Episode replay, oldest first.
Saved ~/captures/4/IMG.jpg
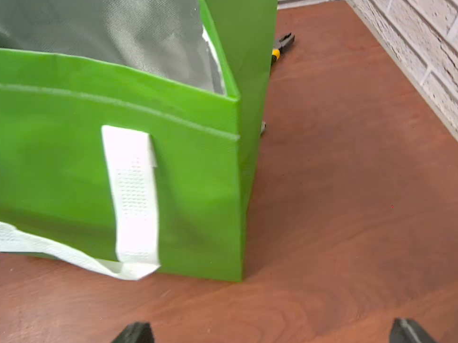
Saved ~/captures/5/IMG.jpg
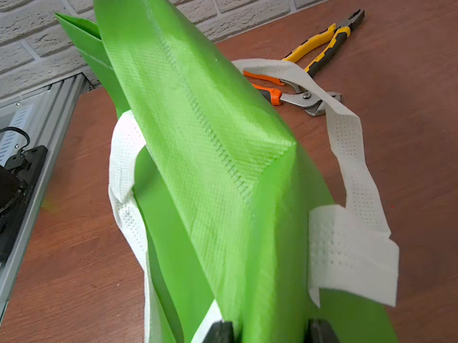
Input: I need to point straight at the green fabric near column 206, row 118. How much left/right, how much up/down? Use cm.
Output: left: 2.6 centimeters and up: 4.7 centimeters
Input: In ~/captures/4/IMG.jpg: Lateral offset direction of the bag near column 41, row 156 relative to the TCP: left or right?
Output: left
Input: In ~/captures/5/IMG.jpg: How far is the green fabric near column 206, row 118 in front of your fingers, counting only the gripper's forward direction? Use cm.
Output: 5.4 centimeters
